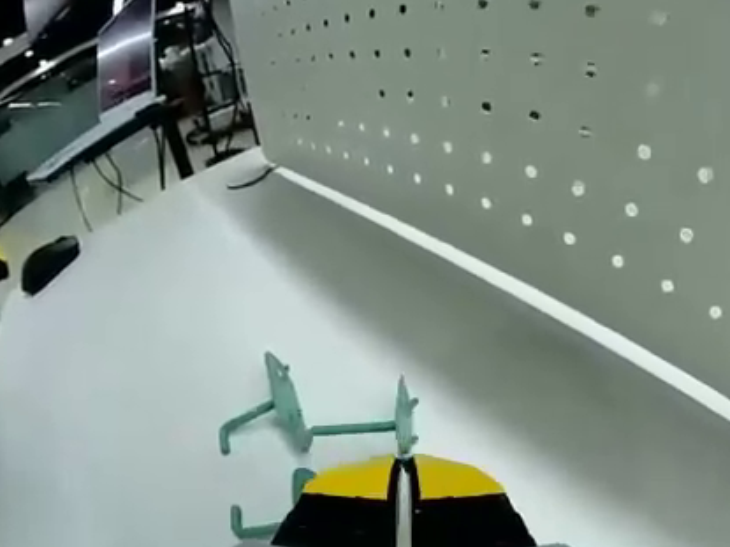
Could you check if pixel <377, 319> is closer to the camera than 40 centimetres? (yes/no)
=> Yes.
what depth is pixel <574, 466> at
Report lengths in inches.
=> Approx. 4.5 inches.
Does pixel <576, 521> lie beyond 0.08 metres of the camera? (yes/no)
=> Yes.
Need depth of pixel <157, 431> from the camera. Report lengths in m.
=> Approx. 0.160 metres.
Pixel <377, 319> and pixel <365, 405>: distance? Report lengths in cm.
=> Approx. 5.5 centimetres.
